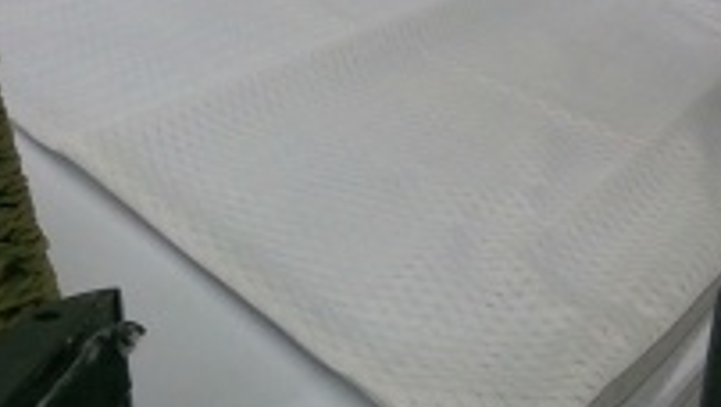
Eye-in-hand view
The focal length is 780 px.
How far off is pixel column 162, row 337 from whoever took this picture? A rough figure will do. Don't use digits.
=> twenty-four centimetres
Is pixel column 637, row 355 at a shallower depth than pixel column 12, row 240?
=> no
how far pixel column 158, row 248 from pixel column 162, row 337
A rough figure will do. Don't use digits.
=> four centimetres
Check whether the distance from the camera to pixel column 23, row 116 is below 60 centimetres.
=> yes
